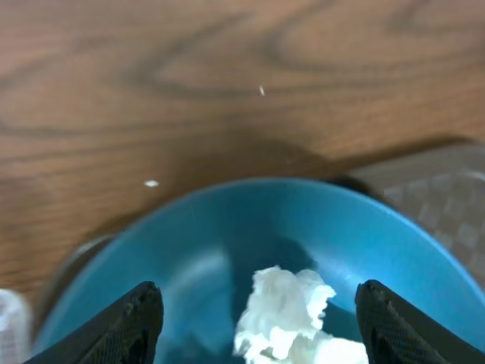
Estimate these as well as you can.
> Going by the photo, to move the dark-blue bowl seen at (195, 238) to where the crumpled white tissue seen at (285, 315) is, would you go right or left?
Right.
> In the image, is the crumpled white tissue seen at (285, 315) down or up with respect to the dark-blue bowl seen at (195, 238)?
Down.
